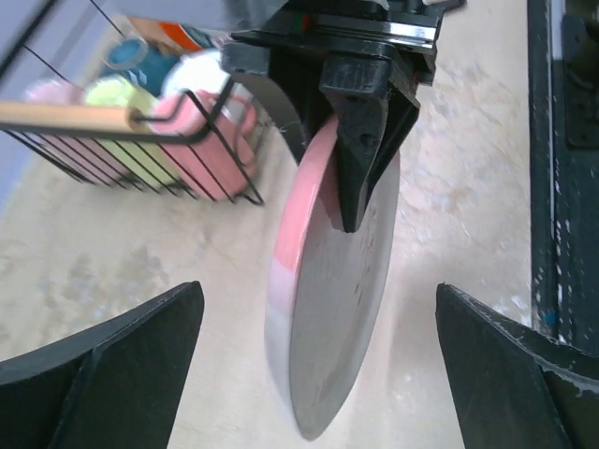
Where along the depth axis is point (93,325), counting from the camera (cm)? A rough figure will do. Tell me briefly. Approximately 48 centimeters.
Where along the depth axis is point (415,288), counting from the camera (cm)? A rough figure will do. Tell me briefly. Approximately 39 centimeters.
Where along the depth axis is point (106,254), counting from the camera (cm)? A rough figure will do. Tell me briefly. Approximately 52 centimeters.
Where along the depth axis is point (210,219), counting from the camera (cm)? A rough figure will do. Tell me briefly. Approximately 50 centimeters.
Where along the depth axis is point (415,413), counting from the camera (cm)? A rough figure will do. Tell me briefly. Approximately 34 centimeters.
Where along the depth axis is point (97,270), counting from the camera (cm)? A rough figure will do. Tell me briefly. Approximately 52 centimeters.
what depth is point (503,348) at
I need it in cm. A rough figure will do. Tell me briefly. The depth is 8 centimeters.
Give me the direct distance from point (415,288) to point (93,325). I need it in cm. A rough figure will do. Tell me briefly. Somewhere around 37 centimeters.
